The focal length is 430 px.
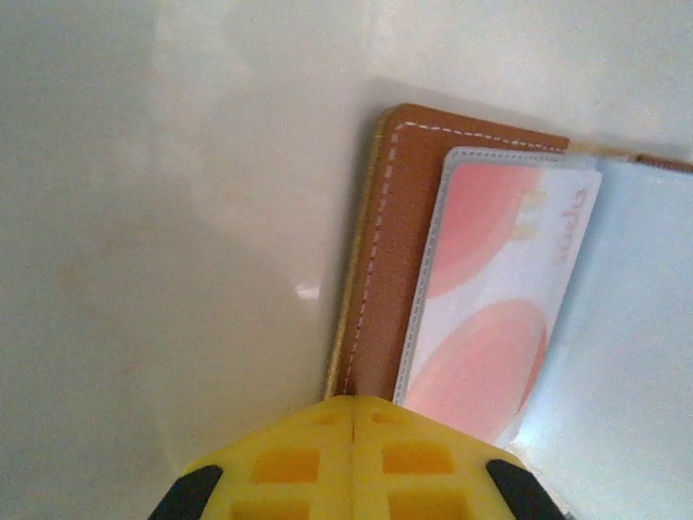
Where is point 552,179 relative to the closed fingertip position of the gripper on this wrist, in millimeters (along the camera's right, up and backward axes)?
(45, 53, -3)

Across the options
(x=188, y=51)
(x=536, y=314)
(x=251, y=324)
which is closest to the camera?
(x=188, y=51)

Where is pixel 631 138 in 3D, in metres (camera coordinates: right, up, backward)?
(0.089, 0.038, -0.132)

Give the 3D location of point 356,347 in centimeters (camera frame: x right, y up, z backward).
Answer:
(0.2, -1.7, -8.4)

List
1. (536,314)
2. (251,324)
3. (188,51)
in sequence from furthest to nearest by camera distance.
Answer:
(536,314) → (251,324) → (188,51)

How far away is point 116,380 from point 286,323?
0.096 feet

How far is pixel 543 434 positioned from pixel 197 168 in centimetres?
13.1

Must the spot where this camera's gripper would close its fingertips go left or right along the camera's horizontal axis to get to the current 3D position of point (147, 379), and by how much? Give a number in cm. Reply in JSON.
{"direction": "left", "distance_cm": 3.4}

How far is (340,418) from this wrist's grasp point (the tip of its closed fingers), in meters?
0.02

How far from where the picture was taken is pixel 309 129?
2.73 inches

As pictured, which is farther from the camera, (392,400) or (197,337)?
(392,400)

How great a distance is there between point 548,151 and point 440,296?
0.141 ft

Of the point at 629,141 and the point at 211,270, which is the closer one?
the point at 211,270

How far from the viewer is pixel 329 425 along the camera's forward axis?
7.7 centimetres

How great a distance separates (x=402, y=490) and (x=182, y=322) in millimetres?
42

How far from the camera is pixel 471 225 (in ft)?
0.28

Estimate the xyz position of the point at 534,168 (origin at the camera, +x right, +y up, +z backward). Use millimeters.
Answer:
(41, 20, -92)

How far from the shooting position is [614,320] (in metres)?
0.12

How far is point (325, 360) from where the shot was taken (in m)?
0.09

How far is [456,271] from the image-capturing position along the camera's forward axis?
8.9cm

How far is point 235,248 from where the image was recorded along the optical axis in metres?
0.07

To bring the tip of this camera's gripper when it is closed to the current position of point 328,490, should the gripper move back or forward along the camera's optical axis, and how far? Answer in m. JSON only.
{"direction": "back", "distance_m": 0.036}

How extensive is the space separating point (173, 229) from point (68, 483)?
0.04 meters

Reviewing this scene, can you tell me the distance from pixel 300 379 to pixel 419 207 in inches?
1.66

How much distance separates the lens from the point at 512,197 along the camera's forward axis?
9.1 cm

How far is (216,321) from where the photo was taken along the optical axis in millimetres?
72

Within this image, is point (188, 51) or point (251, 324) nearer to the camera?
point (188, 51)
